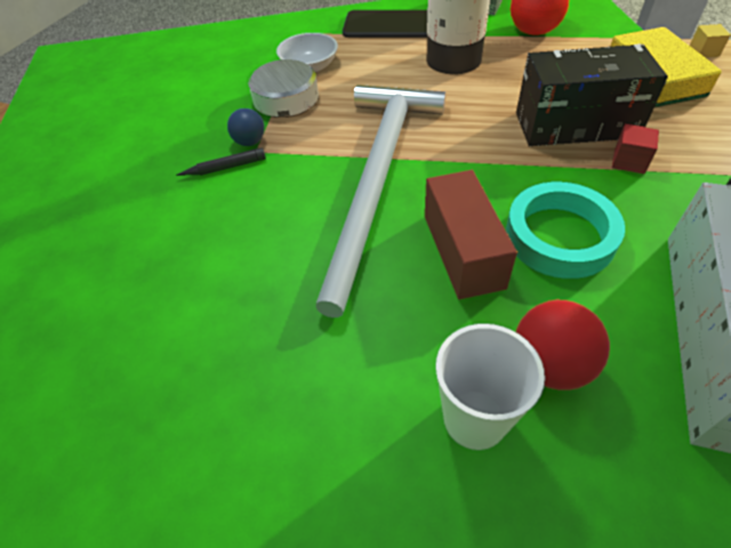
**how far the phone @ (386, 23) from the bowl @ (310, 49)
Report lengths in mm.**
~129 mm

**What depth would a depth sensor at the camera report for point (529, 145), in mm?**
~569 mm

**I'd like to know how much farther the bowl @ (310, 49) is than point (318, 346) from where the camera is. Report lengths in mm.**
~291 mm

